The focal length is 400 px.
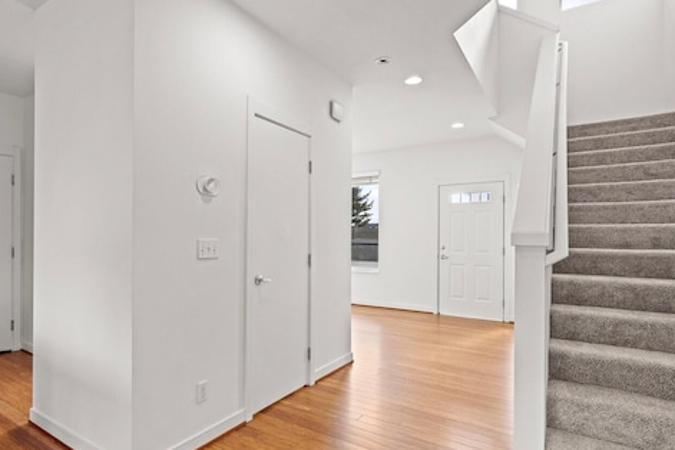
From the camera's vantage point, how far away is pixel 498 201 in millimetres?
6194

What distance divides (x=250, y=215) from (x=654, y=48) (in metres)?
5.32

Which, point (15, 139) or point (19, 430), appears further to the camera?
point (15, 139)

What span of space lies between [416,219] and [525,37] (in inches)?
113

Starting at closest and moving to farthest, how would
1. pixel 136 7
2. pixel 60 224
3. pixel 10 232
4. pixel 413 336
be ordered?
1. pixel 136 7
2. pixel 60 224
3. pixel 10 232
4. pixel 413 336

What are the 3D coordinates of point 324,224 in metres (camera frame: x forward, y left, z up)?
(3.52, 0.13, 0.00)

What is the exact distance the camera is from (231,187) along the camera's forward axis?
2.47 metres

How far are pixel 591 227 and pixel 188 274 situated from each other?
2.96 m

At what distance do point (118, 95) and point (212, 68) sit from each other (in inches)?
24.1

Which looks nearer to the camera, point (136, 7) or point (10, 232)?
point (136, 7)

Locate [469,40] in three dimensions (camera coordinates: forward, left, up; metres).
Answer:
(3.68, -1.10, 1.57)

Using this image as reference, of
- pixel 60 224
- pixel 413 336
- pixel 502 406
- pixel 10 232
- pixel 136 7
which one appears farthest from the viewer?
pixel 413 336

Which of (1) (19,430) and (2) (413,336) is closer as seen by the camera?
(1) (19,430)

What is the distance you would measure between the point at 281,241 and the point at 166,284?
1.07 meters

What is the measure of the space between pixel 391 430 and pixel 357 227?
5125 millimetres

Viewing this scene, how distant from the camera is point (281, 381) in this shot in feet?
9.58

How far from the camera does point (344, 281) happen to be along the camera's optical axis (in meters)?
3.81

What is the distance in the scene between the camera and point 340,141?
3792 mm

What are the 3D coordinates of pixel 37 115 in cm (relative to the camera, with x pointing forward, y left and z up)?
(245, 196, 72)

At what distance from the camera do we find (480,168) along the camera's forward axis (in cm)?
632

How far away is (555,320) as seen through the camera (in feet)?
8.54

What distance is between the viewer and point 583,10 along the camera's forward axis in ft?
18.9

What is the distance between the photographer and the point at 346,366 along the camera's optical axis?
12.4ft
